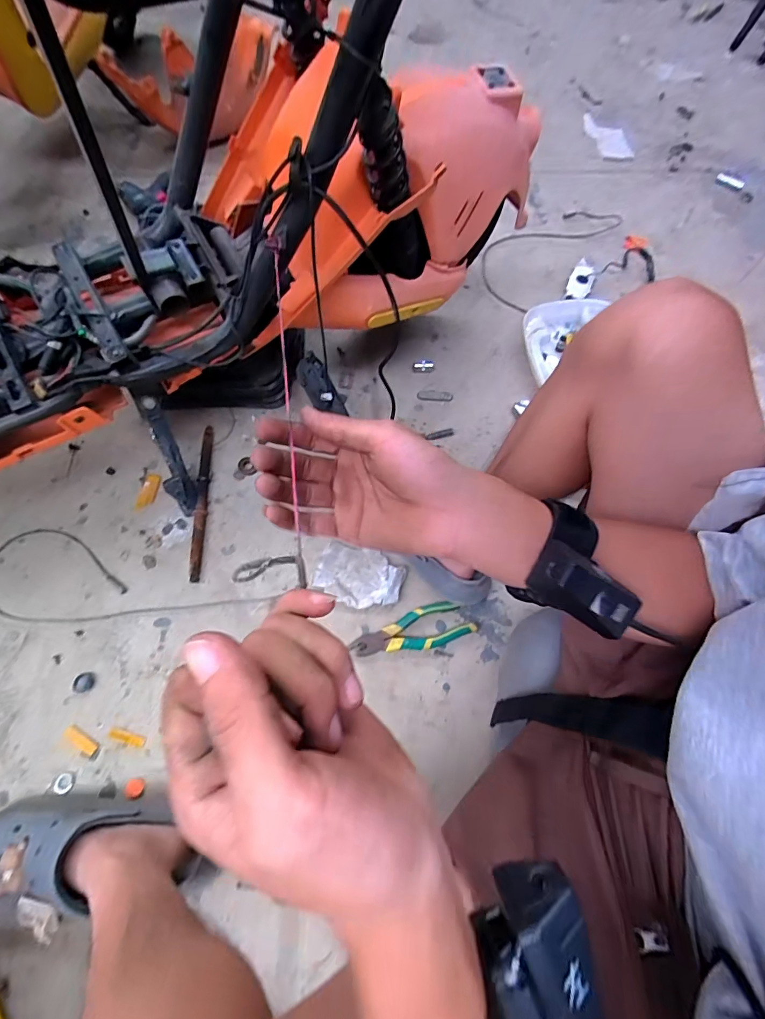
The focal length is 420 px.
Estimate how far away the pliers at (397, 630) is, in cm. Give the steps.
Edge pixels: (361, 657), (472, 621)
Actual size across the line of sight: about 17.1 cm
Size in the image = sqrt((472 - 361)^2 + (657 - 621)^2) = 117 px
Distance from the camera = focal length * actual size / size in the image = 420 * 17.1 / 117 = 61.4 cm
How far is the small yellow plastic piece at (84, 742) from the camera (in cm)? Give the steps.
Edge pixels: (65, 729), (97, 755)
Actual size across the line of sight: about 5.2 cm
Size in the image = sqrt((97 - 65)^2 + (755 - 729)^2) = 41 px
Distance from the camera = focal length * actual size / size in the image = 420 * 5.2 / 41 = 53.3 cm
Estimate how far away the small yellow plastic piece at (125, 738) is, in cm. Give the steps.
Edge pixels: (109, 731), (145, 745)
Actual size across the line of sight: about 5.0 cm
Size in the image = sqrt((145 - 109)^2 + (745 - 731)^2) = 39 px
Distance from the camera = focal length * actual size / size in the image = 420 * 5.0 / 39 = 53.8 cm
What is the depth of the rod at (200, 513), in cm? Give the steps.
Edge pixels: (209, 425), (193, 583)
Actual size across the line of sight: about 26.2 cm
Size in the image = sqrt((209 - 193)^2 + (583 - 425)^2) = 159 px
Distance from the camera = focal length * actual size / size in the image = 420 * 26.2 / 159 = 69.2 cm
